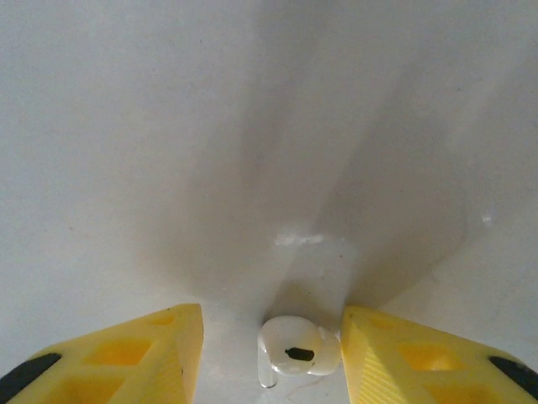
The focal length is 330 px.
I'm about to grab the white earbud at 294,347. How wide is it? approx. 15 mm
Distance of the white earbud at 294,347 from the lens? approx. 88 mm
